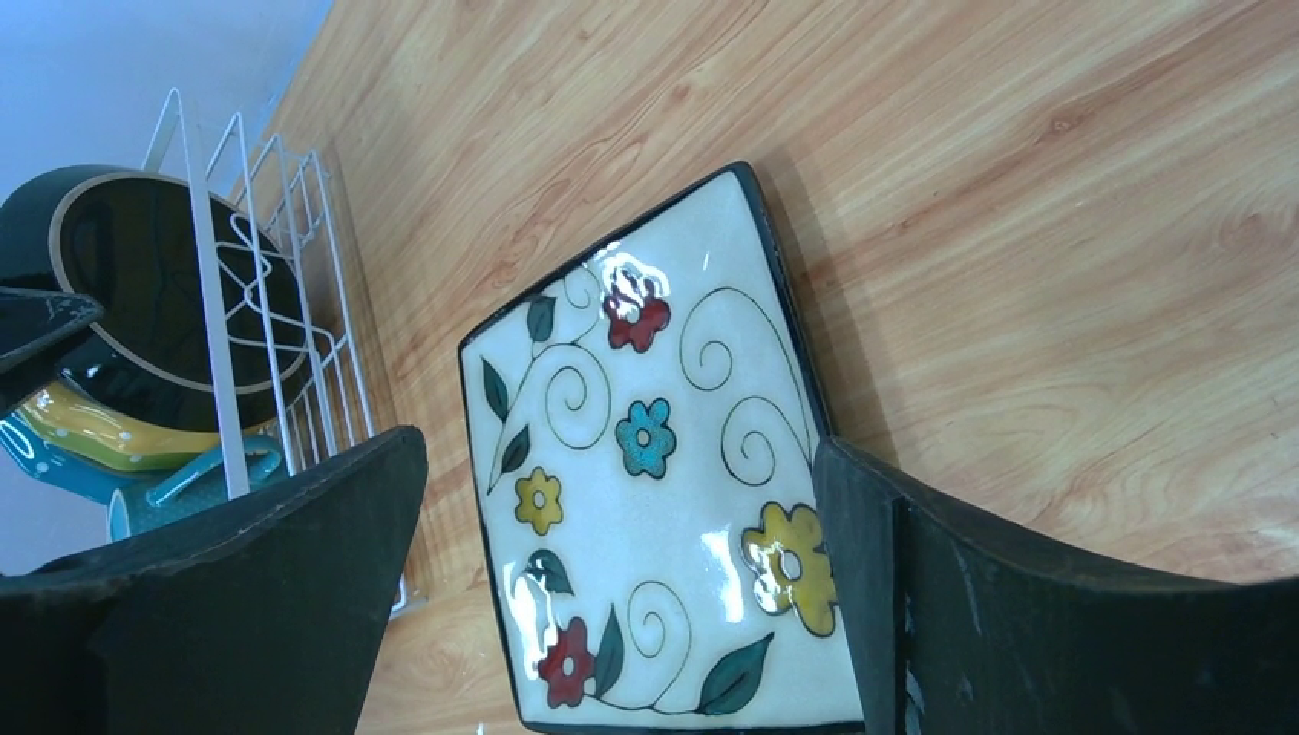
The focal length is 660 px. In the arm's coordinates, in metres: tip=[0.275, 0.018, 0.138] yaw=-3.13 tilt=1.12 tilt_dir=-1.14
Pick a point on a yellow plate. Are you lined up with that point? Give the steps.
Yellow plate: at (83, 427)
Where the gripper would land if it went straight down: (851, 432)
Error right in the image: about -0.442 m
Error up in the image: about 0.003 m
Image right, in the arm's axes = (cos(yaw), sin(yaw)) = (cos(-3.13), sin(-3.13)) = (-1.000, -0.012)
Image up, in the arm's axes = (-sin(yaw), cos(yaw)) = (0.012, -1.000)
Move = error right * image right + error up * image up = -0.442 * (-1.000, -0.012) + 0.003 * (0.012, -1.000) = (0.442, 0.002) m
New position = tip + move = (0.275, 0.018) + (0.442, 0.002) = (0.717, 0.020) m
Distance to move = sqrt(0.442^2 + 0.002^2) = 0.442 m
Lined up (within 0.02 m)? 0.442 >= 0.02, so no
